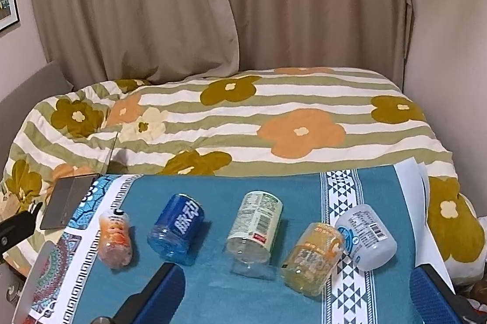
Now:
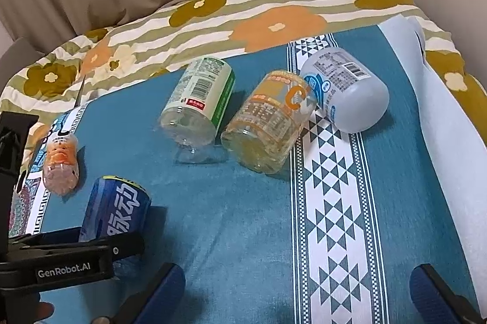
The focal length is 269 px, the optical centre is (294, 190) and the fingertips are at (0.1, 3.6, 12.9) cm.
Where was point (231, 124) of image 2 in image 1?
[288, 262]
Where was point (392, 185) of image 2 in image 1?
[391, 310]
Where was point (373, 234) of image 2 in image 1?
out of view
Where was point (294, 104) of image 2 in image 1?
[333, 252]
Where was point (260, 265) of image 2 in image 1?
out of view
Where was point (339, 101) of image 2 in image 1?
[363, 253]
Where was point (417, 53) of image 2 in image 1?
[422, 203]
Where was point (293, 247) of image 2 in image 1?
out of view
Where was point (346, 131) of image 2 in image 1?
[363, 269]
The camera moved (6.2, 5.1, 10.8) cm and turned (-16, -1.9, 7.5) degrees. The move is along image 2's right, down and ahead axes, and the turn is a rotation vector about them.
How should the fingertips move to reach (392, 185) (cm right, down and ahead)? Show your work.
Match in image 1: (391, 310)
Lens distortion: too large to triangulate
Depth by eye ≈ 22.3 cm
Right of the camera ≈ 8.6 cm
Down from the camera ≈ -0.4 cm
Offset = (right, down, depth) − fingertips = (8.6, -0.4, 22.3) − (0.1, 3.6, 12.9) = (8.5, -4.0, 9.4) cm
Between the fingers? no
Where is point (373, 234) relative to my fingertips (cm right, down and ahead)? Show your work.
Match in image 1: out of view, so can't triangulate
Depth by eye ≈ 20.7 cm
Right of the camera ≈ 6.3 cm
Down from the camera ≈ 3.6 cm
Offset = (right, down, depth) − fingertips = (6.3, 3.6, 20.7) − (0.1, 3.6, 12.9) = (6.2, 0.0, 7.8) cm
Between the fingers? no
